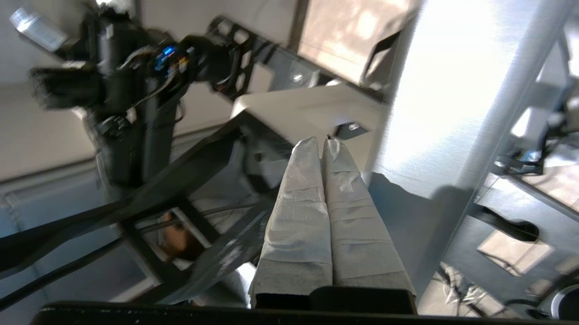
**Depth estimate for the point at (317, 54), please.
A. 135 cm
B. 270 cm
C. 68 cm
D. 539 cm**
A

**Which is the closer of the two, the point at (536, 280) or the point at (357, 67)?
A. the point at (536, 280)
B. the point at (357, 67)**
A

**Give me the range from the camera to the point at (53, 37).
A. 20 cm
B. 11 cm
C. 62 cm
D. 35 cm**
D

**Between the point at (551, 225) and the point at (317, 54), how far is it?
A. 118 cm
B. 266 cm
C. 79 cm
D. 177 cm**
A

**What distance separates the point at (109, 81) from the camera?
A. 39 cm
B. 58 cm**
A

**Looking at this photo, would you say the point at (282, 123) is nearer to the camera than the point at (551, 225)?
A. No
B. Yes**
B

**Not the pixel distance, the real one: how far is the point at (109, 81) from the point at (357, 67)?
A. 74 cm
B. 106 cm**
B

